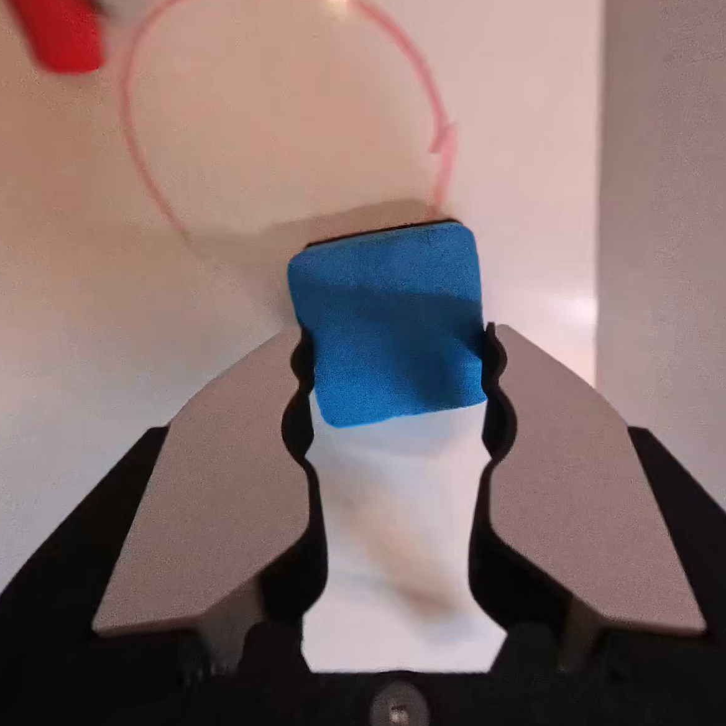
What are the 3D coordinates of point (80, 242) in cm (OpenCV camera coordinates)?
(-8.0, -3.4, 15.1)

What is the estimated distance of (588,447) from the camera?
0.085 meters

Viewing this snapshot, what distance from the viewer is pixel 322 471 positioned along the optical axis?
17.5 cm

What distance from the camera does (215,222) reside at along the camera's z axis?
14.7cm

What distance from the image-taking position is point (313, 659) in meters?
0.206

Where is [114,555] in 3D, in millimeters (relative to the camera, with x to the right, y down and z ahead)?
(-34, 27, 72)

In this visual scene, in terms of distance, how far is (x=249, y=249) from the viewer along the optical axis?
0.150m

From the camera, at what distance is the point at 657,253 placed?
0.476ft

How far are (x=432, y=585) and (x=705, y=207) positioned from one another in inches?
6.28

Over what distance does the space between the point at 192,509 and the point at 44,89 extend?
0.124 metres

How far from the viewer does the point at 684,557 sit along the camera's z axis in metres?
0.066

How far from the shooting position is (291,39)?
0.130 metres

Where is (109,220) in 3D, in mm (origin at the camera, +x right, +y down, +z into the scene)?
(-71, -40, 148)

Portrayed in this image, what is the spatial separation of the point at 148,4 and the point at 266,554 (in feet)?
0.445

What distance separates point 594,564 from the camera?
66mm
